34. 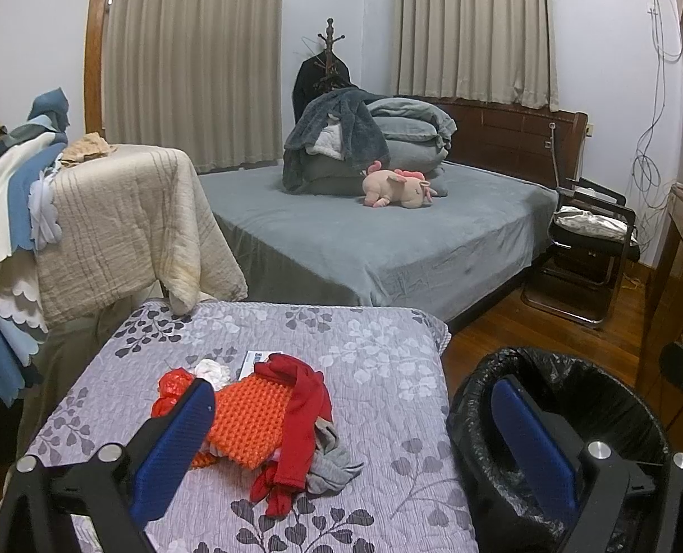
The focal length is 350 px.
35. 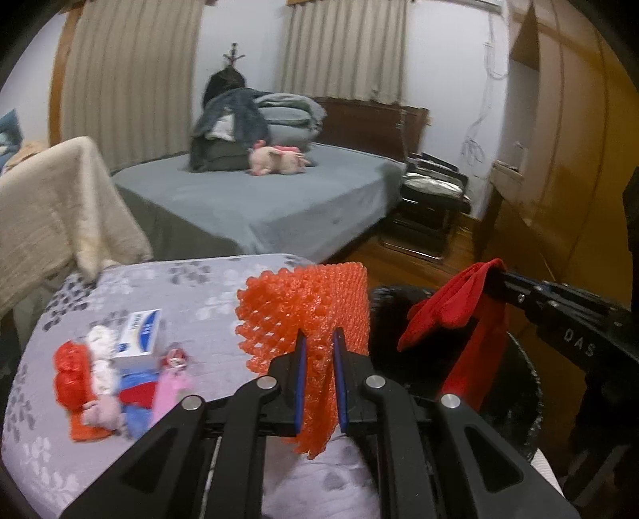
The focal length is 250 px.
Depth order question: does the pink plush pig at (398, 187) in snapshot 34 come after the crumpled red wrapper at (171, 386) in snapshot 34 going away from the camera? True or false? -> true
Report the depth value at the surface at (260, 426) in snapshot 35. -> about 2.4 in
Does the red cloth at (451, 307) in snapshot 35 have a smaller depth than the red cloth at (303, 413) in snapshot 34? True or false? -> true
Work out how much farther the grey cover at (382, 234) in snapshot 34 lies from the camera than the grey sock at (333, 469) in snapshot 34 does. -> about 30.2 in
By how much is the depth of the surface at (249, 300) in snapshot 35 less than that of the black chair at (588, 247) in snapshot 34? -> 45.0 in
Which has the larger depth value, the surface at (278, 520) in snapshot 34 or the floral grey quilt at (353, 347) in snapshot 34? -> the floral grey quilt at (353, 347) in snapshot 34
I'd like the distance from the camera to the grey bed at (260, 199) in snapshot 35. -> about 33.1 in
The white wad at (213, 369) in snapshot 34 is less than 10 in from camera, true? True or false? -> false
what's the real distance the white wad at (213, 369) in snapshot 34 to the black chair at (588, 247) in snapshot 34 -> about 61.9 in
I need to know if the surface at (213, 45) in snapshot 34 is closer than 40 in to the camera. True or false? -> false
